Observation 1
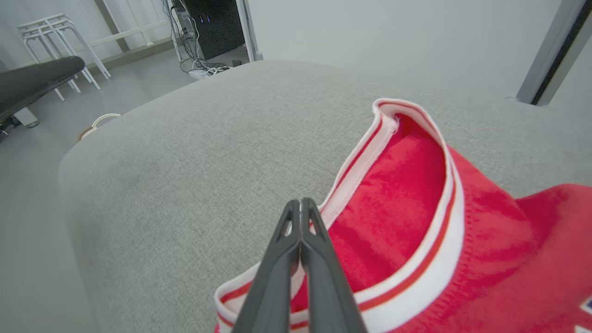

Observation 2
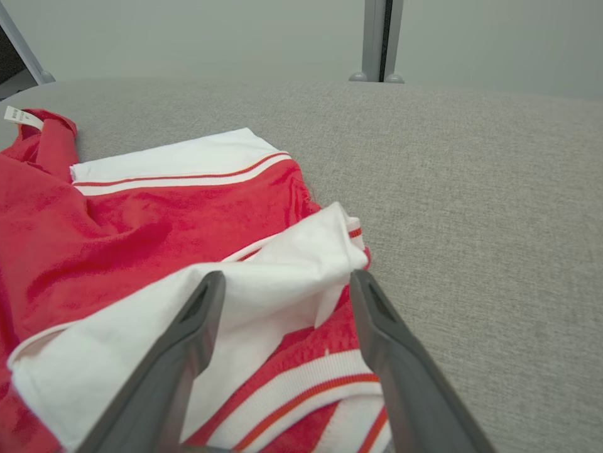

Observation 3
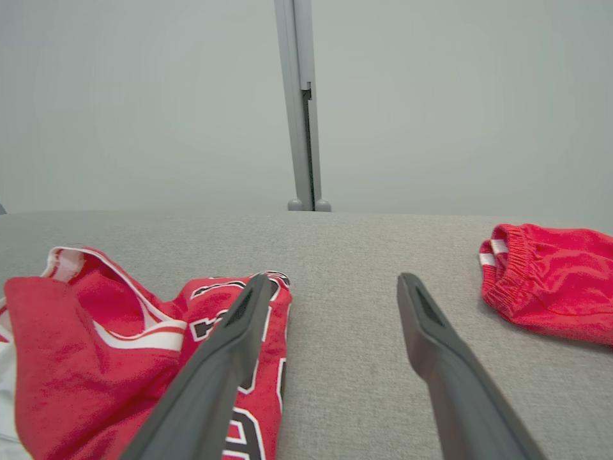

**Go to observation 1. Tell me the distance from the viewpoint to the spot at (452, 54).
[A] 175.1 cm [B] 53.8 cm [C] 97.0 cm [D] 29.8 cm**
[B] 53.8 cm

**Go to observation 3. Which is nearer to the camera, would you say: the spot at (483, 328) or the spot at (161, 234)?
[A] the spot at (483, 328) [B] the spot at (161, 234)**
[A] the spot at (483, 328)

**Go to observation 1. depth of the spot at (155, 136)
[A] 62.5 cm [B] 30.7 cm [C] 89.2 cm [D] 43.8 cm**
[B] 30.7 cm

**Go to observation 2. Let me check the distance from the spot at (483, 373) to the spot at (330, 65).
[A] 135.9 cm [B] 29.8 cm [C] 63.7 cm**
[C] 63.7 cm

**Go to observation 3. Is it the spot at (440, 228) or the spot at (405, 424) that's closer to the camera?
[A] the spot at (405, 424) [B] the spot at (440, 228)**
[A] the spot at (405, 424)

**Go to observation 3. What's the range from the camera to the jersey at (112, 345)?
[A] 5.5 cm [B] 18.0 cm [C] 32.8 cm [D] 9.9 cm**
[B] 18.0 cm

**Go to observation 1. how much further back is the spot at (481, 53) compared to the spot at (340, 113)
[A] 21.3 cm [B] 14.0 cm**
[A] 21.3 cm

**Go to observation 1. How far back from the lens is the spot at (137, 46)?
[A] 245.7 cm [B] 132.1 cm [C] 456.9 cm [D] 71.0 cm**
[A] 245.7 cm

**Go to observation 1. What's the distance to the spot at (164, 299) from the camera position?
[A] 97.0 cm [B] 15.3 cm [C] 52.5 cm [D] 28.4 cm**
[B] 15.3 cm

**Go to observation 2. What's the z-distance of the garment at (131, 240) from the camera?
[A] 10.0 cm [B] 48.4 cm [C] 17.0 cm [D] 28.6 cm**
[C] 17.0 cm

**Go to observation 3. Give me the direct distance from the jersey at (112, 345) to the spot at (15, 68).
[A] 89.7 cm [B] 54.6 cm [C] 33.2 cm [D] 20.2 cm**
[A] 89.7 cm

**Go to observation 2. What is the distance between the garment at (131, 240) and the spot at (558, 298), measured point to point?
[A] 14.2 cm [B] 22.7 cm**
[B] 22.7 cm

